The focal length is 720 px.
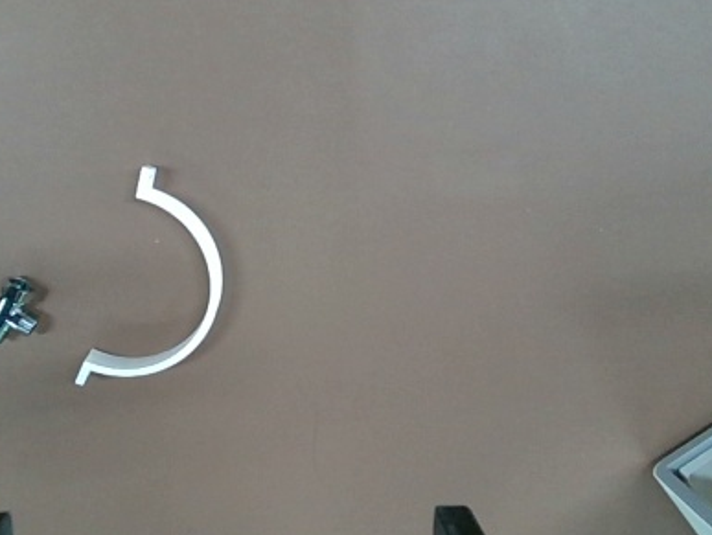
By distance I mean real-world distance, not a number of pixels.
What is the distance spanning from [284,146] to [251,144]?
0.027 m

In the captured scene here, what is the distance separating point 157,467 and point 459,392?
276 millimetres

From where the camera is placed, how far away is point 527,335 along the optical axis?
629 mm

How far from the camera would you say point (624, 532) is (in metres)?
0.680

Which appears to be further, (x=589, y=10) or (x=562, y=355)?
(x=562, y=355)

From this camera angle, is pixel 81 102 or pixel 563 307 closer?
pixel 81 102

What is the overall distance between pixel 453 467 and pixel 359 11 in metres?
0.399

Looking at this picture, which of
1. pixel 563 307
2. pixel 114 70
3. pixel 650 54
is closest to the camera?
pixel 114 70

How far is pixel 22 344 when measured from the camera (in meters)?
0.588

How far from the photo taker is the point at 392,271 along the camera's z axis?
1.986 ft

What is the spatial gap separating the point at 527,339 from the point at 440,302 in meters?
0.082

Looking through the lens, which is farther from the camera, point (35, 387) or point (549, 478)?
point (549, 478)

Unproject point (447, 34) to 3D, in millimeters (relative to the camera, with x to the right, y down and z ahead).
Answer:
(71, -183, 566)

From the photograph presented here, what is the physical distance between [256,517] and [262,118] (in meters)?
0.357

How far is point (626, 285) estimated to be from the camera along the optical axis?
62.7cm

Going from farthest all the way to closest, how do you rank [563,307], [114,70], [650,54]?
1. [563,307]
2. [650,54]
3. [114,70]

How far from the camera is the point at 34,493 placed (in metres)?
0.620

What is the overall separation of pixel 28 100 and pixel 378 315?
1.108ft

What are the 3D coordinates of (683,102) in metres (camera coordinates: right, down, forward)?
(0.259, -0.132, 0.596)

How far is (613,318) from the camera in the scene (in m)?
0.633

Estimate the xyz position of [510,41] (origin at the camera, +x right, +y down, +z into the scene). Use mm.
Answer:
(120, -178, 572)

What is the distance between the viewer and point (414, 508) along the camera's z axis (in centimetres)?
65.7

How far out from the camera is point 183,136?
1.848 feet
